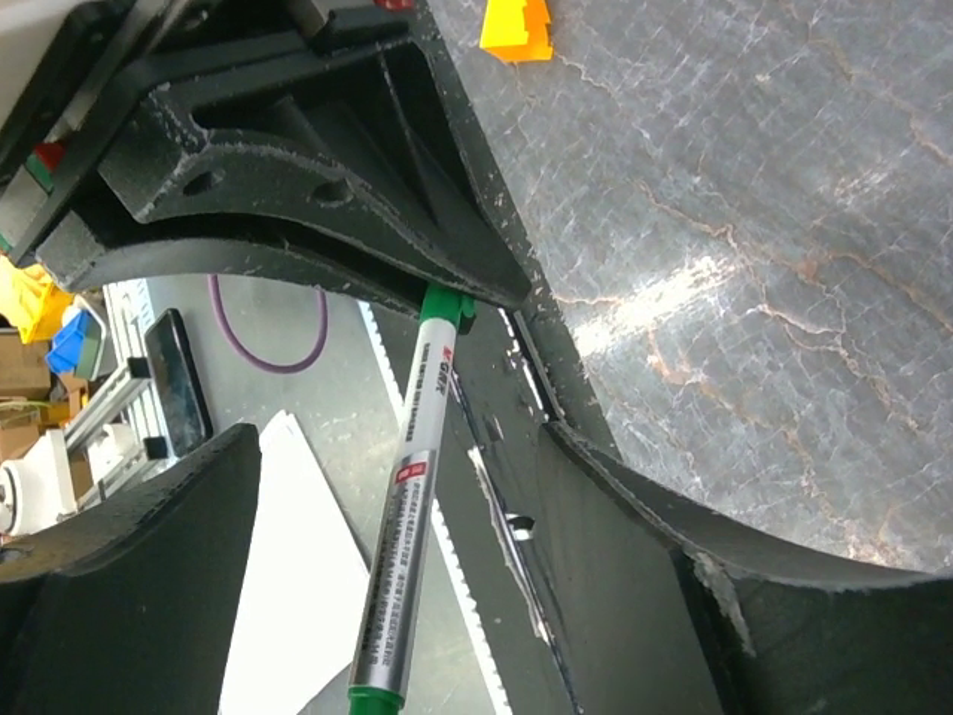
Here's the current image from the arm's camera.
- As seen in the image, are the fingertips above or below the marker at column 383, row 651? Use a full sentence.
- In the image, the fingertips are above the marker at column 383, row 651.
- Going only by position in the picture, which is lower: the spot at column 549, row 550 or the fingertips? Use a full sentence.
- The spot at column 549, row 550 is lower in the picture.
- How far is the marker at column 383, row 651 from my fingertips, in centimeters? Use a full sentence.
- Distance from the claw tips to the marker at column 383, row 651 is estimated at 4.9 centimeters.
